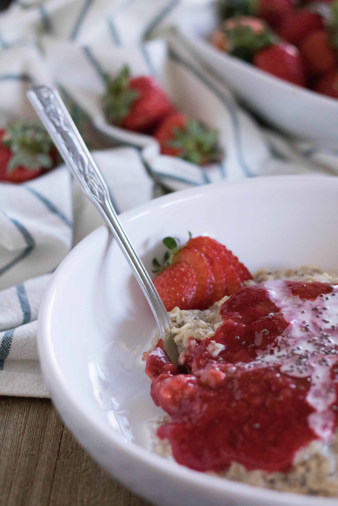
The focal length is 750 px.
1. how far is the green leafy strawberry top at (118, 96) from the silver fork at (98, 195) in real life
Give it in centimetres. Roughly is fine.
15 cm.
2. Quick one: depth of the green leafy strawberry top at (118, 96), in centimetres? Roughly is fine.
46 cm.
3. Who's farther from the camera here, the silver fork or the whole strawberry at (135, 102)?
The whole strawberry.
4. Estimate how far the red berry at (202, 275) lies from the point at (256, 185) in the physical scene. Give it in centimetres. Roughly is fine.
5 cm.
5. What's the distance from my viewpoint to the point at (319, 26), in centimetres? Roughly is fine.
49 cm.
